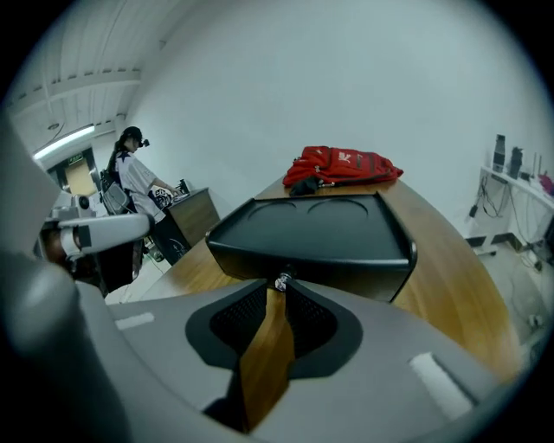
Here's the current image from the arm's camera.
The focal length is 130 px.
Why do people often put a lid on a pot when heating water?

A lid keeps heat and steam in, so the water boils sooner and less energy is used.

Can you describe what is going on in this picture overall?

A gripper with dark jaws is close to a black, tray-like object on a wooden table, seen through a wide fisheye lens. A red bag lies on the table behind it, against a plain pale wall. Off to the left, someone in a dark cap and a light top stands by another piece of furniture.

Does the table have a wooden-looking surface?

Yes, the table has a brown, wooden-looking surface.

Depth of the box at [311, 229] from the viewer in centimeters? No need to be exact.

15 cm

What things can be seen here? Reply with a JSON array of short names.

["gripper jaws", "black tray-like object", "red bag", "wooden table", "person in a cap", "backpack", "white shelf or desk", "ceiling light", "pale wall"]

